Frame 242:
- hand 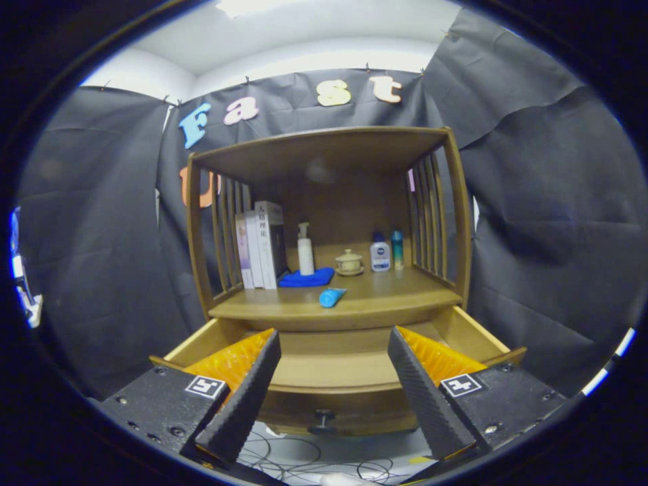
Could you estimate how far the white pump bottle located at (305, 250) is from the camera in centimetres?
Approximately 66.2 centimetres
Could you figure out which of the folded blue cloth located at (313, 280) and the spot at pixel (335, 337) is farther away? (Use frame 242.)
The folded blue cloth located at (313, 280)
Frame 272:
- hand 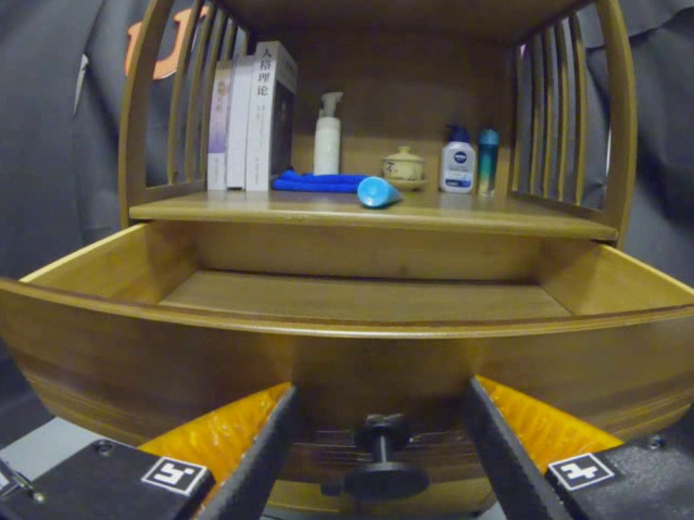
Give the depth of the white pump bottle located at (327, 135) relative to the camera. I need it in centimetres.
Approximately 55.5 centimetres
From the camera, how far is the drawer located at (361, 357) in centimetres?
Approximately 12.6 centimetres
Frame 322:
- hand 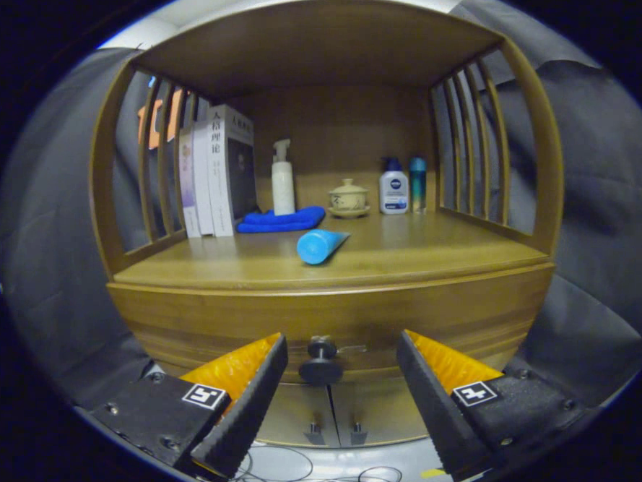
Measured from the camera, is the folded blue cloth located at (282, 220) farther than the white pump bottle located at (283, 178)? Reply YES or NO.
NO
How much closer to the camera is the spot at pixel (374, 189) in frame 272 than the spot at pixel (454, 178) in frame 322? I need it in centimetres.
6.5 centimetres
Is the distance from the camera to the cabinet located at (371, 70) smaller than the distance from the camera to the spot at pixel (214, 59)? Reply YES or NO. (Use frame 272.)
NO
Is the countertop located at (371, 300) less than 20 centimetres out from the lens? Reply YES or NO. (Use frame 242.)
NO
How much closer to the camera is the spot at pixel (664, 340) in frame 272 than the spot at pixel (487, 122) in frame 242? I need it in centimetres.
45.7 centimetres
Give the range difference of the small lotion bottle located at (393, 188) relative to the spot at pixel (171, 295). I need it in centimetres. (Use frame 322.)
Approximately 26.7 centimetres
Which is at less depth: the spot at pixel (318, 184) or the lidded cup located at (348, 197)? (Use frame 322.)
The lidded cup located at (348, 197)
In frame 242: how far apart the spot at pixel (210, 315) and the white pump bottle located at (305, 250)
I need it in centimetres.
Approximately 36.1 centimetres
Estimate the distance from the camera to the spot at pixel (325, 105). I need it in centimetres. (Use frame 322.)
Approximately 43.5 centimetres
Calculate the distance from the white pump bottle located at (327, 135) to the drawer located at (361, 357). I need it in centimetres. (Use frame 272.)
Approximately 51.5 centimetres
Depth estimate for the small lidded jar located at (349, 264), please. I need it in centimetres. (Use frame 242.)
Approximately 62.6 centimetres
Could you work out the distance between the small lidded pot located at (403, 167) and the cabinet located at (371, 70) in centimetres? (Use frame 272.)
Approximately 23.5 centimetres
